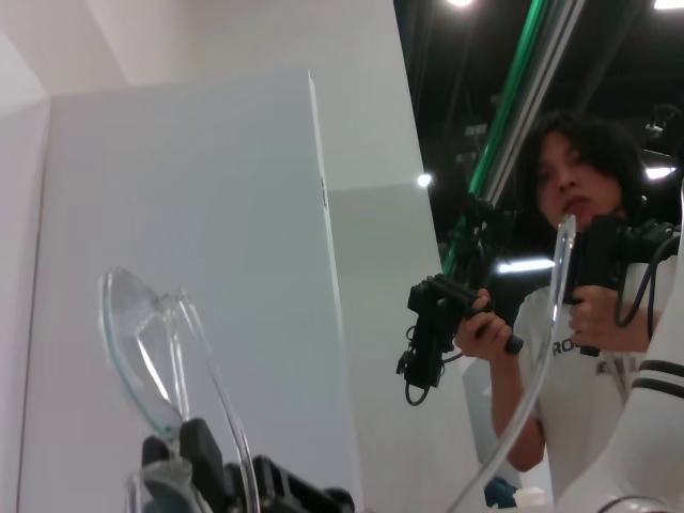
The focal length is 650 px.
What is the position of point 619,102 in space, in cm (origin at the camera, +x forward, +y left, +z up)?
(514.5, -222.2, 124.0)

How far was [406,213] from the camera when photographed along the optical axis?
2180 mm

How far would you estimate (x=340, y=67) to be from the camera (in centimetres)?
242.2

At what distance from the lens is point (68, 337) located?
0.810 m

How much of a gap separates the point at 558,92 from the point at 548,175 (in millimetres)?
4284

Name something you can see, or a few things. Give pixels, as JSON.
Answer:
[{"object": "clear glasses", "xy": [160, 352]}]

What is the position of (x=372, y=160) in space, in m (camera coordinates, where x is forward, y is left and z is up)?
(2.263, -0.130, 0.346)

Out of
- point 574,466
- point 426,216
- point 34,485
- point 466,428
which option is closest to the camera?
point 34,485

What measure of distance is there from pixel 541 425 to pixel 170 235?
2.270 feet

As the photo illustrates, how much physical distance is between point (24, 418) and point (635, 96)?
5.263m

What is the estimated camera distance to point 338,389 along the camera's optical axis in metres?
0.791

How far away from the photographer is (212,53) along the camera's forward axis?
2.431 meters

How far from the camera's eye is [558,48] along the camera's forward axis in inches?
143.99

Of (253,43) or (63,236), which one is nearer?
(63,236)

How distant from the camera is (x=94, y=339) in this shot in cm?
81.0

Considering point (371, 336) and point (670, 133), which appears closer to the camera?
point (670, 133)

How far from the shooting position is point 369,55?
2.450 metres

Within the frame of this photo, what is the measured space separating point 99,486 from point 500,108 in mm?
4162
